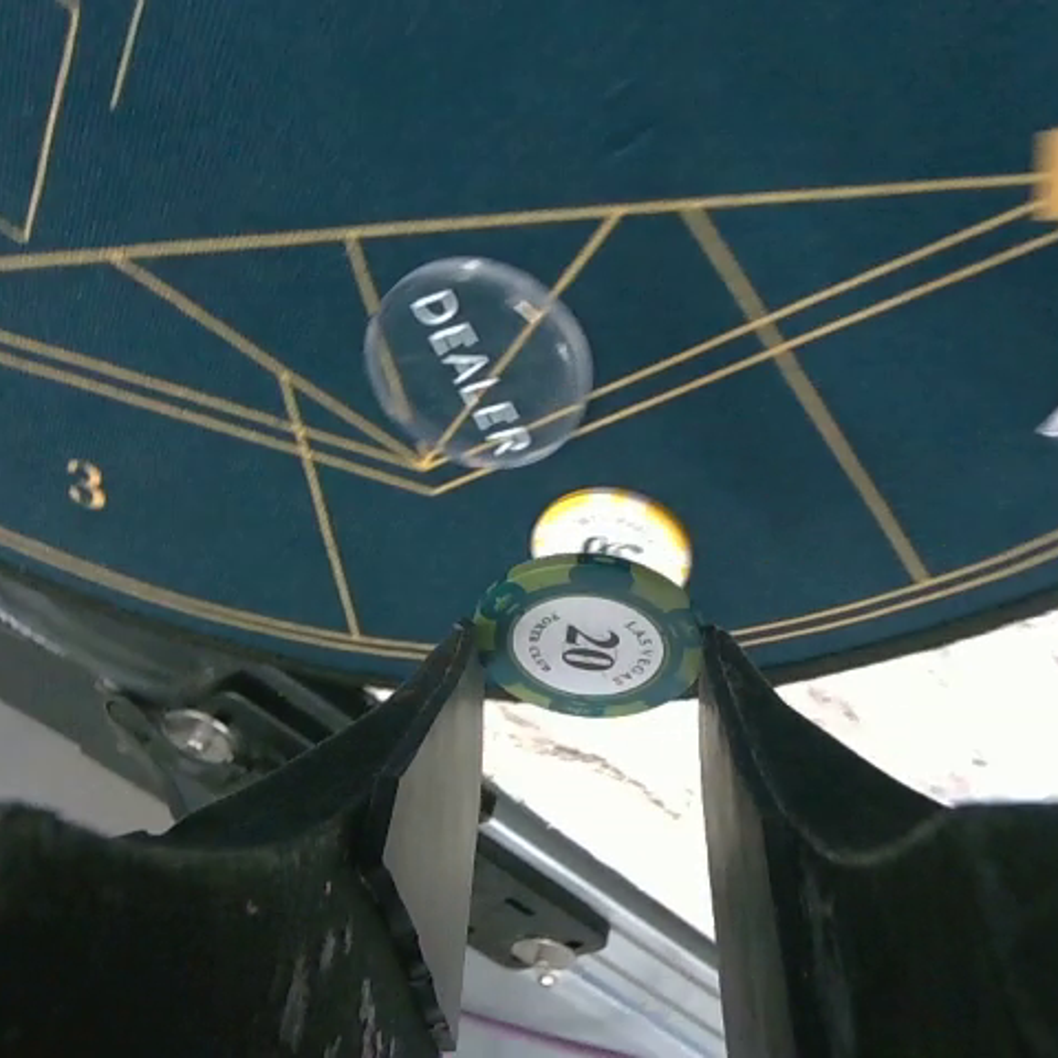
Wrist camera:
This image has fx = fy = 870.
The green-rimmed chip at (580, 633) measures 4 centimeters across.
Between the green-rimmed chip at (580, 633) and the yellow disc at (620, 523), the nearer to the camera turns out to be the green-rimmed chip.
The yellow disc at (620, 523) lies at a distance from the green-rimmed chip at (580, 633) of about 8 centimeters.
